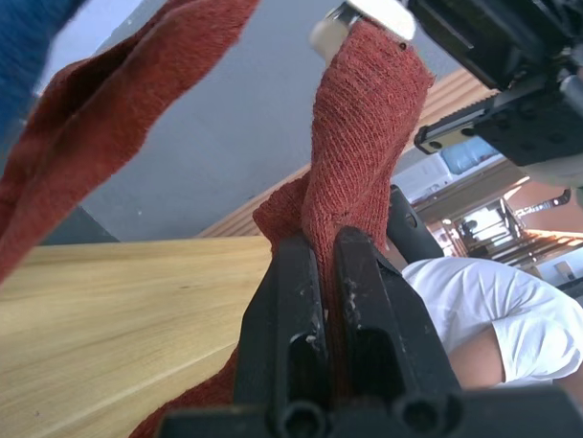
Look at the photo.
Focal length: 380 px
point (144, 387) z-depth (centimetres) = 24
nearest to cam (point (102, 309)|point (529, 81)) = point (529, 81)
point (189, 428) camera depth (centimetres) = 5
point (223, 324) z-depth (centimetres) = 34
